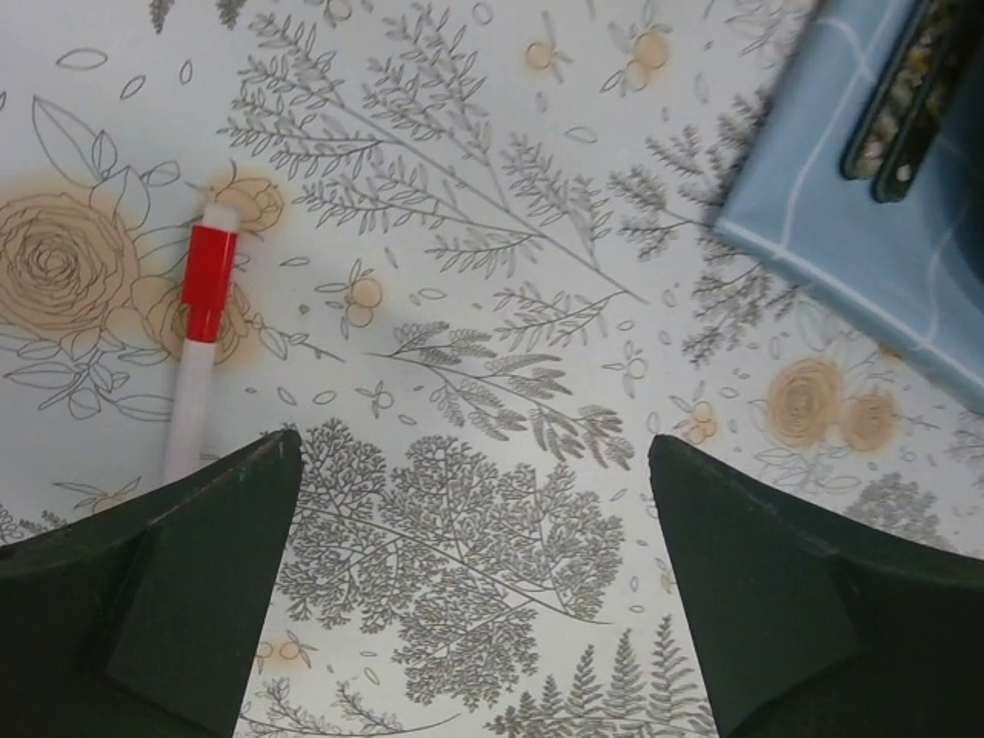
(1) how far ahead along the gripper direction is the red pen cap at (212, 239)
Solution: About 56 mm along the axis.
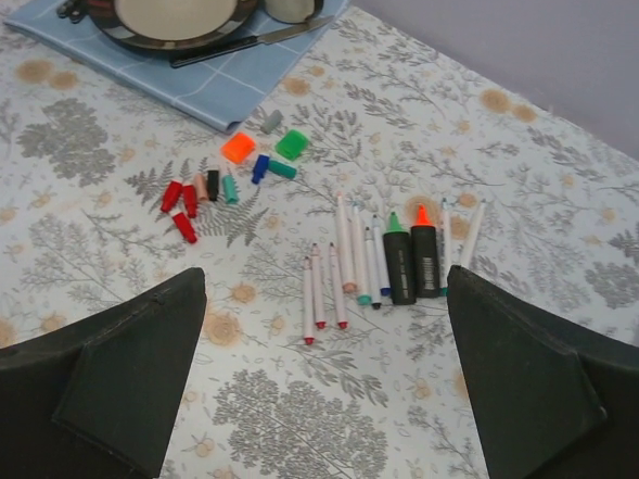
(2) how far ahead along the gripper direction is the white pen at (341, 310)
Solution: About 117 mm along the axis.
